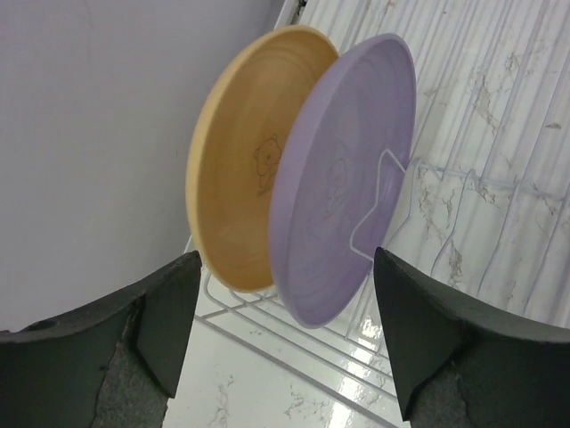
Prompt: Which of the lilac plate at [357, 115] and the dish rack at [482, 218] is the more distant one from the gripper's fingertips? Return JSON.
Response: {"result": "dish rack"}

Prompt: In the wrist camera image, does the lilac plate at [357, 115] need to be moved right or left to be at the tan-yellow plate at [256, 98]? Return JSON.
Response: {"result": "left"}

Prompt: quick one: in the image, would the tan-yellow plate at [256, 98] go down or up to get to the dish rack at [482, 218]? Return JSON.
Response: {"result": "down"}

